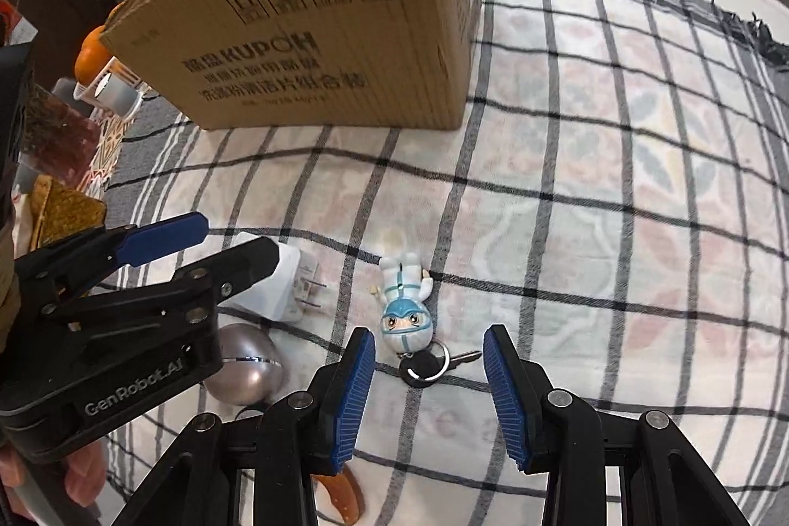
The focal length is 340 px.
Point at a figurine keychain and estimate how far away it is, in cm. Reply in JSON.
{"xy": [405, 323], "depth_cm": 15.7}
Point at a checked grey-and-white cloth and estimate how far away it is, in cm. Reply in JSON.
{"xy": [633, 200], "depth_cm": 17.6}
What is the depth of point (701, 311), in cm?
15.3
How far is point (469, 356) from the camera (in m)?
0.172
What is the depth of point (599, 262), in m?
0.172
